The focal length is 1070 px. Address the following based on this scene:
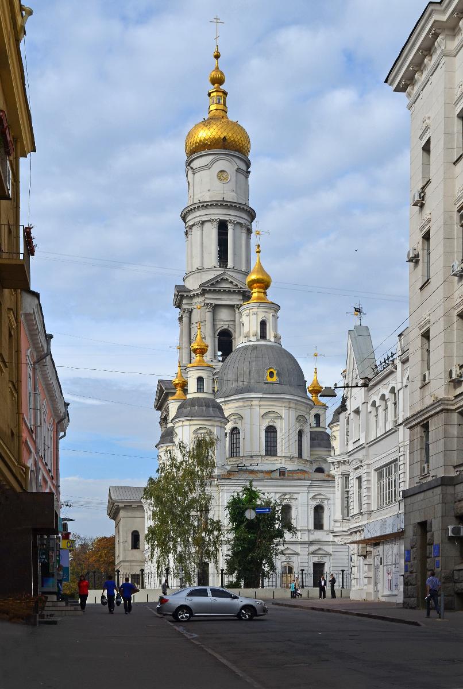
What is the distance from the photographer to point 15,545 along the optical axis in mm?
23453

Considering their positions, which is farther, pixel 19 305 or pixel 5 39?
pixel 19 305

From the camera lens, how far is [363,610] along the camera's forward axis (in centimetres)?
3469

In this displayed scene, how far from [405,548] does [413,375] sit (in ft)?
18.0

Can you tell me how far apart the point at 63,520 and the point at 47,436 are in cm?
1475

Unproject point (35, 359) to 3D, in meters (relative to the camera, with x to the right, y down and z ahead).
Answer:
(-6.47, 0.48, 35.16)

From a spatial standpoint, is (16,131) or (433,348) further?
(433,348)

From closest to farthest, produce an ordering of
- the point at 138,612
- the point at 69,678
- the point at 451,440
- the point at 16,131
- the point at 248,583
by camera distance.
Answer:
the point at 69,678 → the point at 16,131 → the point at 451,440 → the point at 138,612 → the point at 248,583

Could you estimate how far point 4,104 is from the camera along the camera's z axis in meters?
22.5

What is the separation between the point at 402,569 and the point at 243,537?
84.1 feet

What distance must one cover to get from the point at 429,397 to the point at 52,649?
1757cm

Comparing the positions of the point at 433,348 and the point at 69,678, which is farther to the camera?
the point at 433,348

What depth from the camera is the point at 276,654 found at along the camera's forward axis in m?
17.5

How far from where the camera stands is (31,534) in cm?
2362

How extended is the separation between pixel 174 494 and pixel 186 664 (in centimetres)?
5331

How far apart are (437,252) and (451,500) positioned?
7414 millimetres

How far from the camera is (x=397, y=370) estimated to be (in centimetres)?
4241

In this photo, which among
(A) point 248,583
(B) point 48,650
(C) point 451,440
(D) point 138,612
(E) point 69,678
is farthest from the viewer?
(A) point 248,583

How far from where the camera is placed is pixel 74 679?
12.9 meters

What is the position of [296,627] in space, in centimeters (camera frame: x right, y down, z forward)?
(161, 698, 2630)

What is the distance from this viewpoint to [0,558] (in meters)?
23.3

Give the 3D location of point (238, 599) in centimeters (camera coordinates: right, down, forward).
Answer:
(21, 740, 3092)

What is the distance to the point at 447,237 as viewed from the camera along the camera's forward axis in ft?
103
